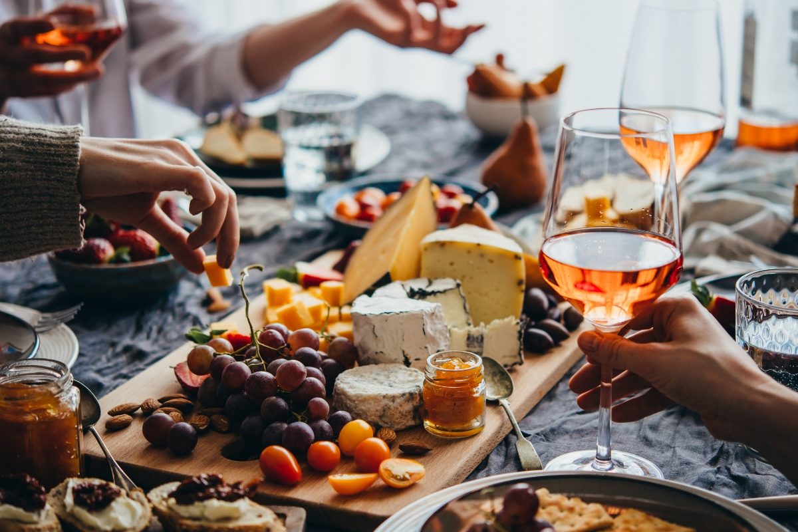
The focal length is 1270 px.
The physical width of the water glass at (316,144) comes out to 2.8 inches.
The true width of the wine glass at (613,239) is 3.1 inches.
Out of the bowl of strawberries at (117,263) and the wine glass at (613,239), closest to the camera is the wine glass.
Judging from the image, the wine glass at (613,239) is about 8.3 inches long.
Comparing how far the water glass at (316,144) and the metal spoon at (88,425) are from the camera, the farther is the water glass.
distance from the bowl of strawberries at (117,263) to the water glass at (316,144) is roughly 10.8 inches
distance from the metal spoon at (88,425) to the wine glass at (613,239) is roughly 14.2 inches
